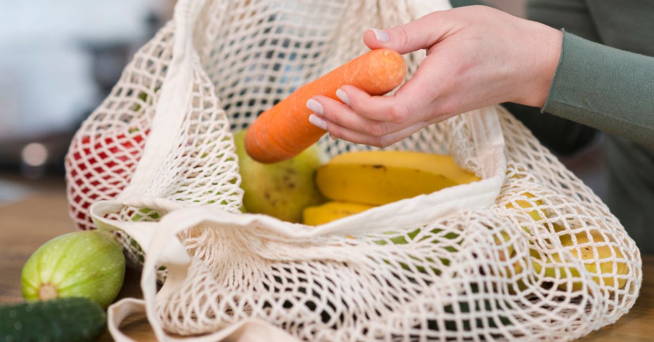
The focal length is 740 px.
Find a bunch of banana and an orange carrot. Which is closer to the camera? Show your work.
Bunch of banana: pixel (380, 181), depth ≈ 51.0 cm
Orange carrot: pixel (295, 114), depth ≈ 45.3 cm
Comparison: 45.3 < 51.0
Closer to the camera: orange carrot
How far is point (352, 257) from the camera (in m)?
0.362
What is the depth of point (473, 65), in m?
0.398
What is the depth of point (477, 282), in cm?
35.5
